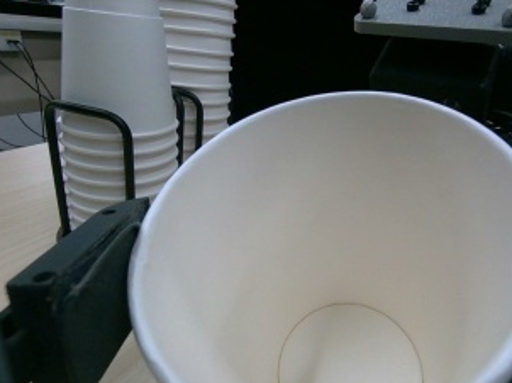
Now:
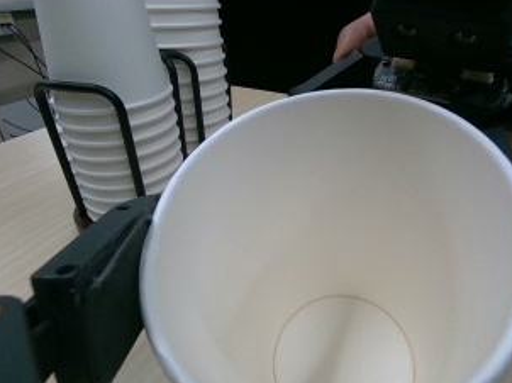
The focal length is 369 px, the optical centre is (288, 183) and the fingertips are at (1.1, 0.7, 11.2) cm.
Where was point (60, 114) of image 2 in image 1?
[64, 134]
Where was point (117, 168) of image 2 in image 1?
[113, 194]
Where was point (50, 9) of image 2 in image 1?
[78, 35]
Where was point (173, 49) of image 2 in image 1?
[184, 88]
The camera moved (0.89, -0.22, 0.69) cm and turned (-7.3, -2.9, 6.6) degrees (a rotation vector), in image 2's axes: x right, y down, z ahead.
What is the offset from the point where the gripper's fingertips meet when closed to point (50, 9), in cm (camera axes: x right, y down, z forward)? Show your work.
In image 1: (78, 35)
Lens distortion: small
Without the rotation = (78, 35) rotated by (7.3, 2.9, -6.6) degrees = (72, 8)
Disparity in x = 72 - 50 = 22 px
Pixels from centre = 72 - 288 = -216 px
Depth = (focal length * move right - pixels from centre * move ahead) / disparity = (369 * 0.89 - (-216) * 0.69) / 22 = (328.41 - (-149.04)) / 22 = 477.45 / 22 = 21.7 cm
Right of the camera ~ -14.2 cm
Down from the camera ~ -10.4 cm
Offset = (right, down, depth) - fingertips = (-14.2, -10.4, 21.7) - (1.1, 0.7, 11.2) = (-15.3, -11.1, 10.5) cm
Would closing now pinch that exact spot? no
